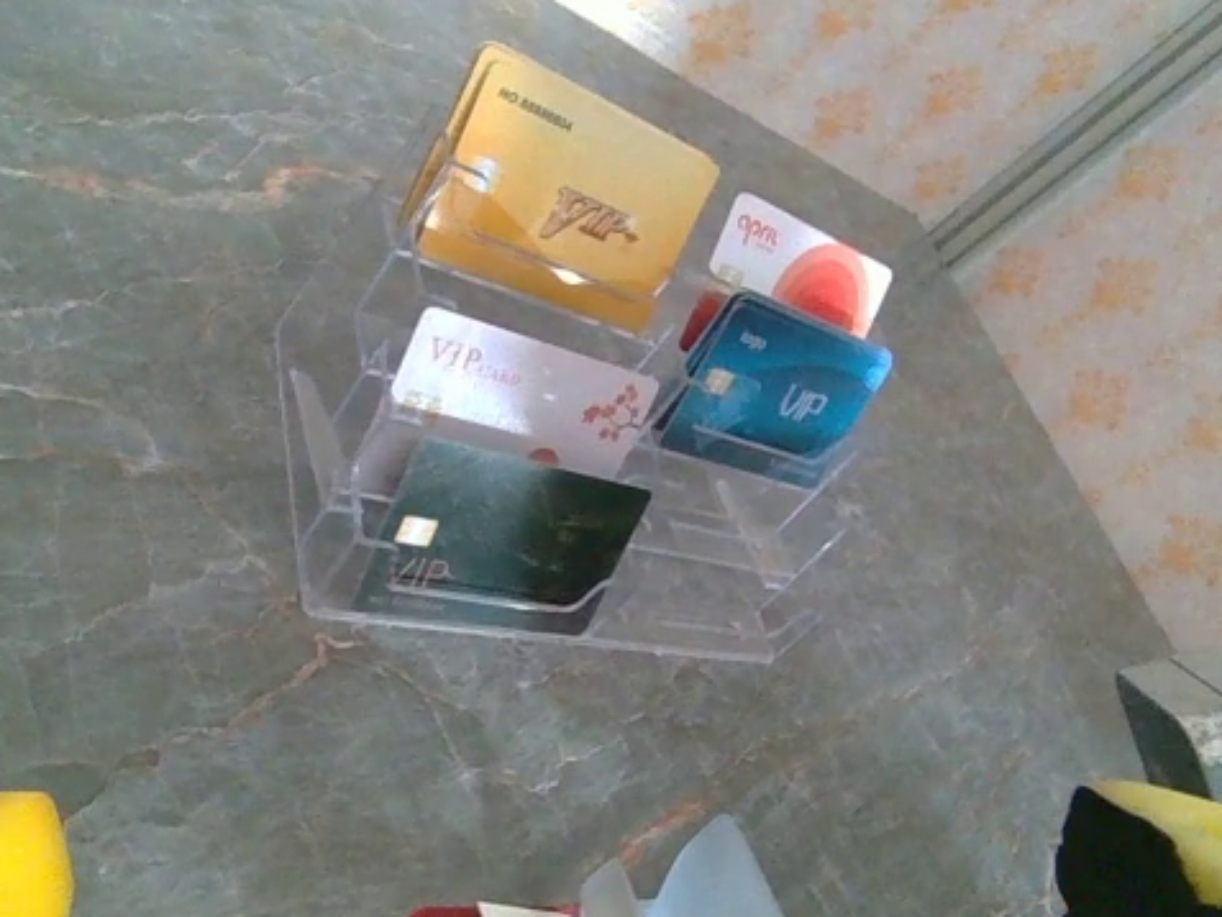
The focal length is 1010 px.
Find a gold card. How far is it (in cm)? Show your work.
Pixel: (582, 201)
Edges: (517, 287), (606, 100)
Span in pixels = √((606 − 517)² + (287 − 100)²) = 207 px
True span ≈ 5.7 cm
Distance from the camera = focal length × true span / span in pixels = 1010 × 5.7 / 207 = 27.8 cm
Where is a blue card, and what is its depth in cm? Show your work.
Pixel: (787, 385)
Edges: (743, 470), (809, 317)
Span in pixels = √((809 − 743)² + (470 − 317)²) = 167 px
True span ≈ 5.9 cm
Distance from the camera = focal length × true span / span in pixels = 1010 × 5.9 / 167 = 35.7 cm
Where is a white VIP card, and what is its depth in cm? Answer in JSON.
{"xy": [495, 388], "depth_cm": 28.0}
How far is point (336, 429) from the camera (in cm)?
27.9
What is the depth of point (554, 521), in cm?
29.8
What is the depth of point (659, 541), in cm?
38.1
